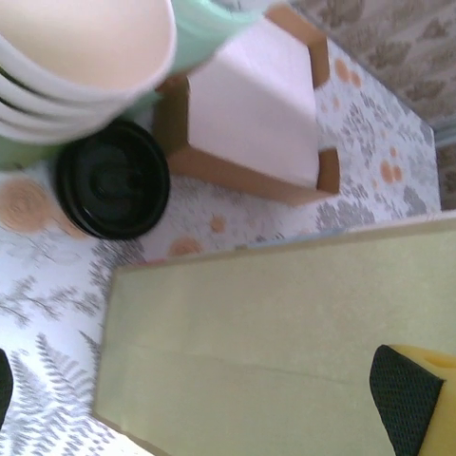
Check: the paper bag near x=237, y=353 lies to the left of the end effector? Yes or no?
no
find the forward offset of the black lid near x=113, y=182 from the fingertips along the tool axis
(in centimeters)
About 20.3 cm.
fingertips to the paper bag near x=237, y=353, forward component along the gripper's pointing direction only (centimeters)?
Approx. 6.8 cm.
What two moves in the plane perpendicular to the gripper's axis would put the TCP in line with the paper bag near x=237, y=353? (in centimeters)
To line the gripper up with the paper bag near x=237, y=353 in its own frame, it should move 2.5 cm right and 6.4 cm down.
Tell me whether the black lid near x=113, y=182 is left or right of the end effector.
Hmm, left.
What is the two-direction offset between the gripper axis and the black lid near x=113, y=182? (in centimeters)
The gripper should go 5.6 cm left and 2.1 cm down.
